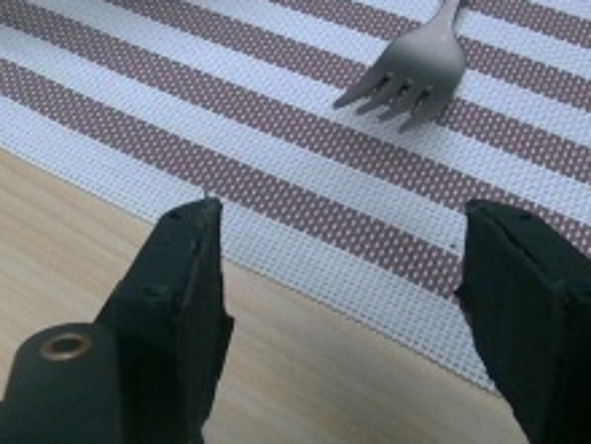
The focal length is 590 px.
dist point column 369, row 402 to the fork seen at column 436, row 36:
106mm.
dist point column 543, row 259 to point column 248, row 351:
77mm.
dist point column 401, row 429 to point column 458, row 240:
47mm.
dist point column 355, row 195 to point column 436, row 200:
21mm.
